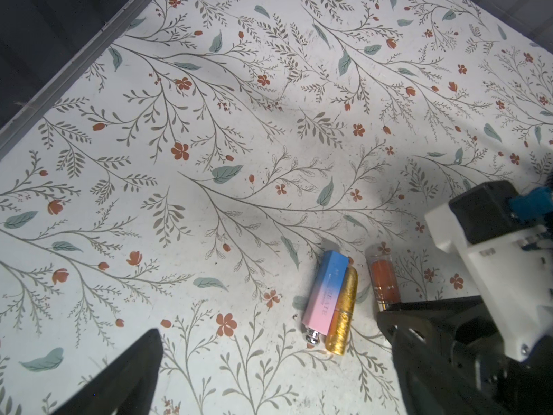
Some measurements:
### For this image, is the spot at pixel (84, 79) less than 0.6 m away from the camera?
yes

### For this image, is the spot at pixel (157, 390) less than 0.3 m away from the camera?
yes

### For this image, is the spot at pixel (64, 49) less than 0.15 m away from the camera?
no

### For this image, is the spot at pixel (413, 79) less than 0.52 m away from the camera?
yes

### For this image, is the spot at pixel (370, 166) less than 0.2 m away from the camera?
no

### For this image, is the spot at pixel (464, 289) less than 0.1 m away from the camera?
no

